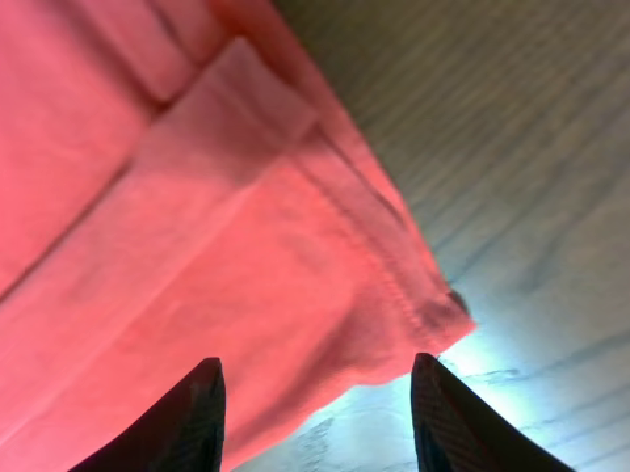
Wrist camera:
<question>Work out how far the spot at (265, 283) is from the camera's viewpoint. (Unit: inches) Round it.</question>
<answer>7 inches.</answer>
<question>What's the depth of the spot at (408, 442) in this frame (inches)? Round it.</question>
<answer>7 inches.</answer>
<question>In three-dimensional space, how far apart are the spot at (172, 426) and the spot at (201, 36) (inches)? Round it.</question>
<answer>5 inches.</answer>
